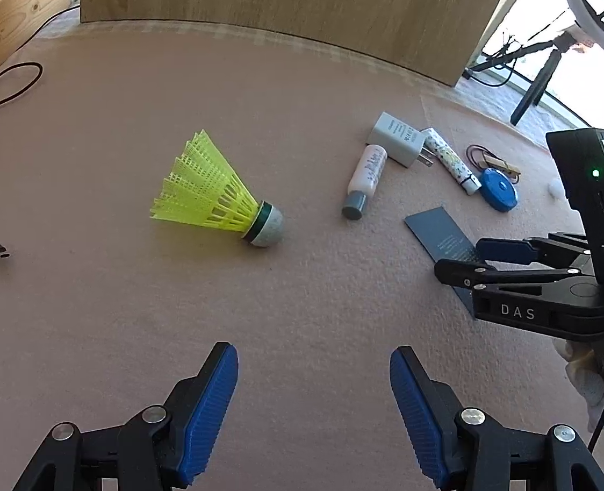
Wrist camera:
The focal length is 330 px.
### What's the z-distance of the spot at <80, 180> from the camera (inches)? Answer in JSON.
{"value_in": 8.1}

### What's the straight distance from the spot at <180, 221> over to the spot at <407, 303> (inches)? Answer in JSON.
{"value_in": 6.3}

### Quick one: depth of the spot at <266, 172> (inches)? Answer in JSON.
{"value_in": 9.6}

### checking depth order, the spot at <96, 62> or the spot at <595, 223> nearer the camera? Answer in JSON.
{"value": "spot at <595, 223>"}

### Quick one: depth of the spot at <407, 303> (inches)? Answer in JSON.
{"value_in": 8.6}

